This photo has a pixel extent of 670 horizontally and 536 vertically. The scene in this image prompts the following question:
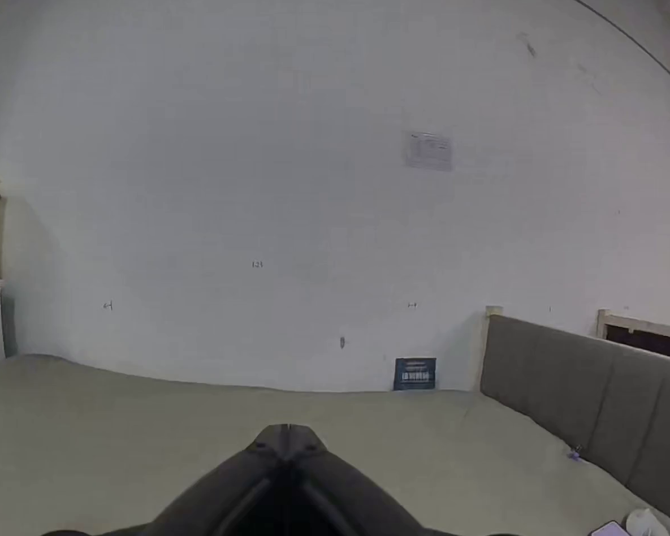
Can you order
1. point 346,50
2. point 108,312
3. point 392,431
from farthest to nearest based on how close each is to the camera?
point 346,50 → point 108,312 → point 392,431

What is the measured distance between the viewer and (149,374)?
109.6 centimetres

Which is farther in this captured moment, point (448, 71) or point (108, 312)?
point (448, 71)

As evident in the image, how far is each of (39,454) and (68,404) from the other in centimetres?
31.0

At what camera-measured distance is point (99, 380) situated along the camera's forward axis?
3.028 feet

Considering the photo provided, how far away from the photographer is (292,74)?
3.969ft

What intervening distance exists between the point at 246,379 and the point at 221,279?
39.9 centimetres

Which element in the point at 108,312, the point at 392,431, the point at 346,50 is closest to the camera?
the point at 392,431

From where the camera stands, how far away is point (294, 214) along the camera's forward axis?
1197 millimetres

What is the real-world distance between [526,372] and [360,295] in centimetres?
65.7

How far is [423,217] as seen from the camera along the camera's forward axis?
1258 millimetres

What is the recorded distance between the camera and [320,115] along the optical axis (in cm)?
122.1

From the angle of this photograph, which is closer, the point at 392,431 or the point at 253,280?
the point at 392,431

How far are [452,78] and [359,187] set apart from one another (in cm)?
73.8

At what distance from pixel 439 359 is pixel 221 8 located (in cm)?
189.6

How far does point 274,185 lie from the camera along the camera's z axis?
119.1 cm

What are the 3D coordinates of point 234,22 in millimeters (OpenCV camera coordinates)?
(-422, -1165, 1181)

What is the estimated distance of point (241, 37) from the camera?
3.886ft

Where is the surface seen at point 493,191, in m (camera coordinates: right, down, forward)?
(0.695, -0.334, 1.288)

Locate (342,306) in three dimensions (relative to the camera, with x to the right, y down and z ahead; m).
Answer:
(0.031, 0.145, 1.208)

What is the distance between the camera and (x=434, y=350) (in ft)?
4.09

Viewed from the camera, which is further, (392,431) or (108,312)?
(108,312)

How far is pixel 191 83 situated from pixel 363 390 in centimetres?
148.0
